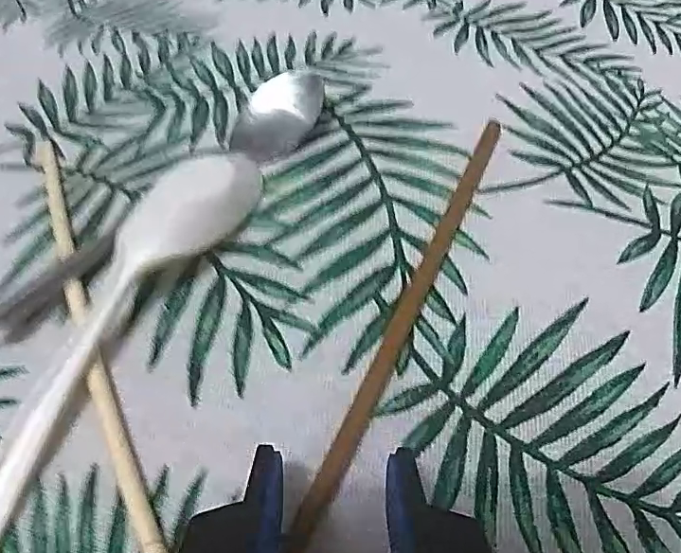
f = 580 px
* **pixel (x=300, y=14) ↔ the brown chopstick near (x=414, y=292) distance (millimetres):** 177
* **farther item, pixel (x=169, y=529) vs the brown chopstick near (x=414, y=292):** brown chopstick near (x=414, y=292)
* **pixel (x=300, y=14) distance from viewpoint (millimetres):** 271
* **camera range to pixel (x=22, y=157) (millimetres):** 209
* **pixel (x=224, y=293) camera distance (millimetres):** 165
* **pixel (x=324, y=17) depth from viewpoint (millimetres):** 268
